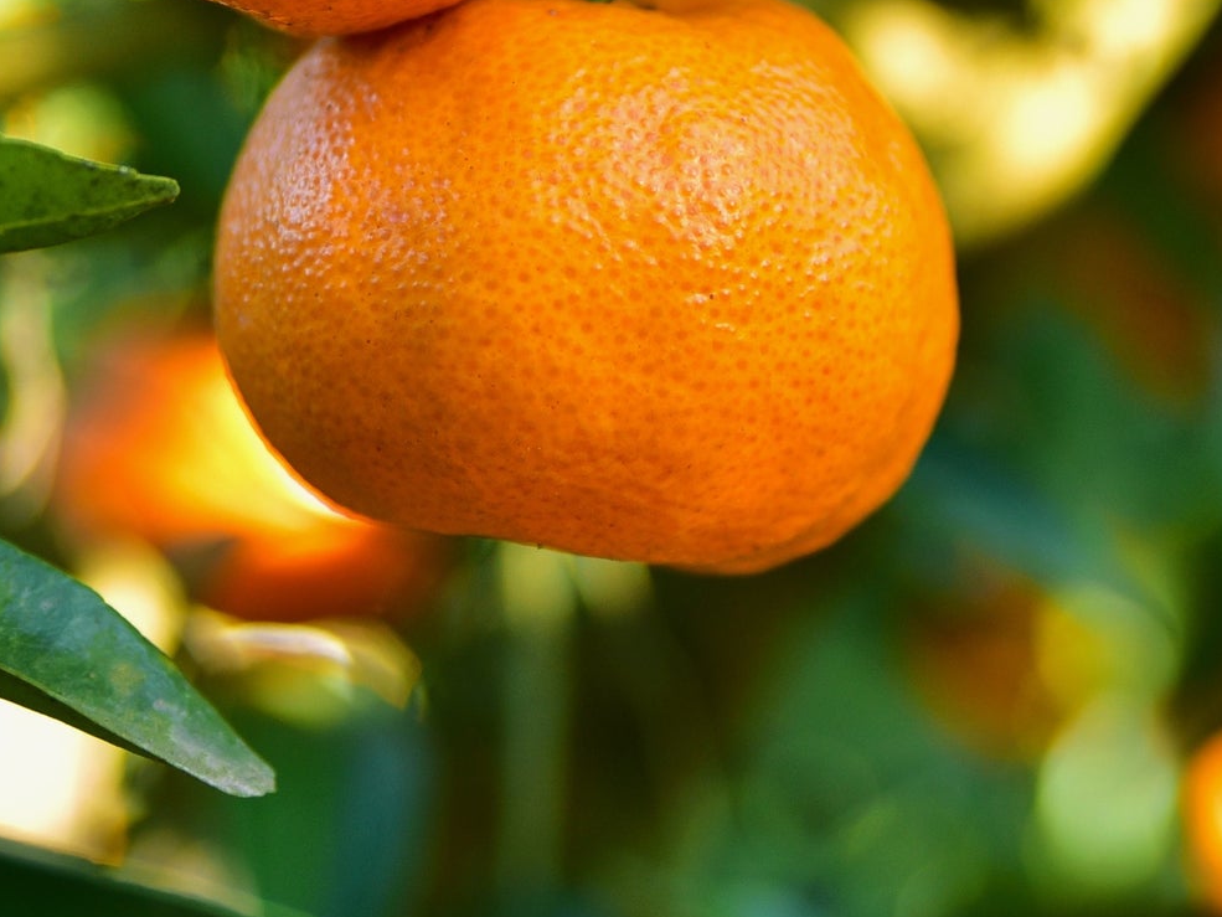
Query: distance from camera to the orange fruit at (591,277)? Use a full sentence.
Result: The range from the camera to the orange fruit at (591,277) is 270 mm.
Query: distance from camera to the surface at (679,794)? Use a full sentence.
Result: The range from the camera to the surface at (679,794) is 582 mm.
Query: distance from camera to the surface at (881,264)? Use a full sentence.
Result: The range from the camera to the surface at (881,264) is 278 mm.
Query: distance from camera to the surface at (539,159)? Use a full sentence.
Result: The range from the camera to the surface at (539,159) is 270 mm.
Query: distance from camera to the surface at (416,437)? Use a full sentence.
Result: The range from the camera to the surface at (416,437) is 271 mm.
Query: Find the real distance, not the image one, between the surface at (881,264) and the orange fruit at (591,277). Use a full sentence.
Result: The estimated distance from the orange fruit at (591,277) to the surface at (881,264) is 25 mm.
